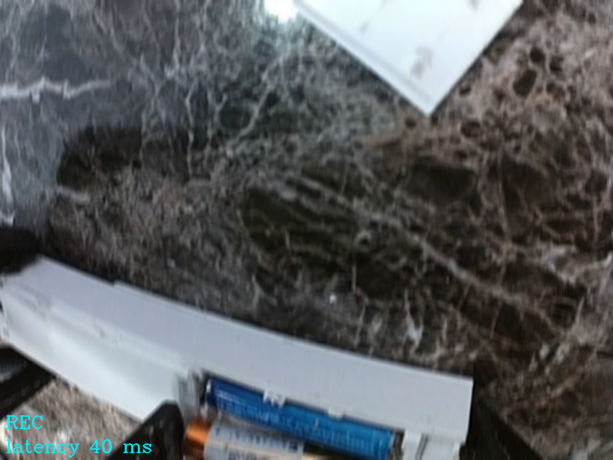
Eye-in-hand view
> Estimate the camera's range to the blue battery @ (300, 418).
about 0.088 metres
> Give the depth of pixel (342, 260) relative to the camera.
about 0.098 metres
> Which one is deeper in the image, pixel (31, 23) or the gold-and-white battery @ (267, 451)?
pixel (31, 23)
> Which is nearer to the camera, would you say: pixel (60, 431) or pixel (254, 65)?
pixel (254, 65)
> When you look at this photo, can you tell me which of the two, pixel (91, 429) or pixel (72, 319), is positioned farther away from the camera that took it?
pixel (91, 429)
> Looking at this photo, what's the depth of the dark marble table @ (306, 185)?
about 0.096 metres
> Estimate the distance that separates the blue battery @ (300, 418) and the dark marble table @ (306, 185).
about 0.050 metres
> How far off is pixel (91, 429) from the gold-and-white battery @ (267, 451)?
about 0.116 metres
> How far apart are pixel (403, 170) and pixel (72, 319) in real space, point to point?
about 0.091 metres
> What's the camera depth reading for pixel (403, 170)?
about 0.088 metres
